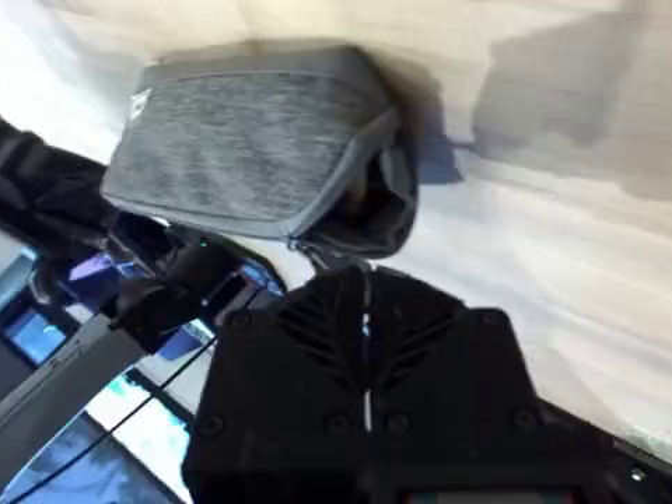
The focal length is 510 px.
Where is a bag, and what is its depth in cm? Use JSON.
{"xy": [259, 154], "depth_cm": 23.5}
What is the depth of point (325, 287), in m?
0.16
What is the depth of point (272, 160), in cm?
23.1
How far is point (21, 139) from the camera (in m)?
0.34
